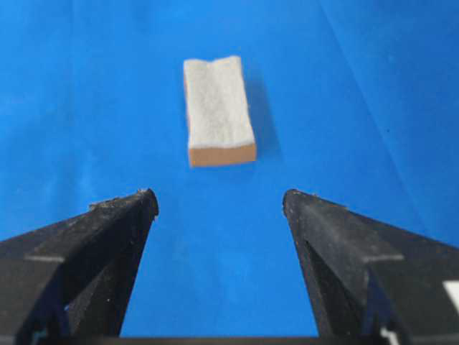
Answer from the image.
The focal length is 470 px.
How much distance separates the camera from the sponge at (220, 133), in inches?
around 15 inches

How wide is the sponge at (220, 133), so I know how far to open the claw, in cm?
around 5 centimeters

